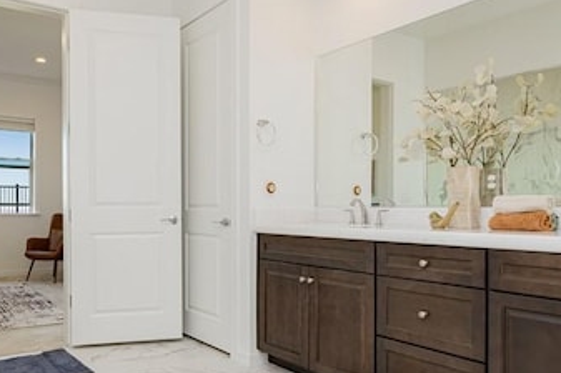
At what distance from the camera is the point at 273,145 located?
10.4ft

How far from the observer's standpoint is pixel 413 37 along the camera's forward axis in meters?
2.90

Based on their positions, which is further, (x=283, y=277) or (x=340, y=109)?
(x=340, y=109)

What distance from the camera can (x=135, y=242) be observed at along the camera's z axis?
3380mm

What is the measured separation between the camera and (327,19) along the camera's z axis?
3368 millimetres

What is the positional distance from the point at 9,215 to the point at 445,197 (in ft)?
18.8

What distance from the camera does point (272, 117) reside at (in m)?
3.17

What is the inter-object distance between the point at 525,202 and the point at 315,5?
1.87 metres

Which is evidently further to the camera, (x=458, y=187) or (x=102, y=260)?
(x=102, y=260)

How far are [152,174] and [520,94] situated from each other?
2208mm

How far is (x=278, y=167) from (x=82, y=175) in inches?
50.8

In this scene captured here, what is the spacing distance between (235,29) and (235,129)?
616mm

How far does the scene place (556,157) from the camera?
2390mm

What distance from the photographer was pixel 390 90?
3.02 meters

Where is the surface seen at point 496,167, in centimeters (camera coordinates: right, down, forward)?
(100, -8, 255)

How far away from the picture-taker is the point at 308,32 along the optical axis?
11.2ft

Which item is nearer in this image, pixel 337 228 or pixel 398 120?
pixel 337 228

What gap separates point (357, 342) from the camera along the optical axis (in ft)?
7.71

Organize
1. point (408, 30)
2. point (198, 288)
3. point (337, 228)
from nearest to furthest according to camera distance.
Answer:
point (337, 228) < point (408, 30) < point (198, 288)

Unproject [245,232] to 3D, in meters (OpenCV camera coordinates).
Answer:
(-0.22, 0.28, 3.05)

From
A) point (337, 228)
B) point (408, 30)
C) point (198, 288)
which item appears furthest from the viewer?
point (198, 288)

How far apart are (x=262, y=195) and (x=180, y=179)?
0.75 metres

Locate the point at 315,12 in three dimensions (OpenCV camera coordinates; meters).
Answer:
(0.21, -1.13, 3.44)
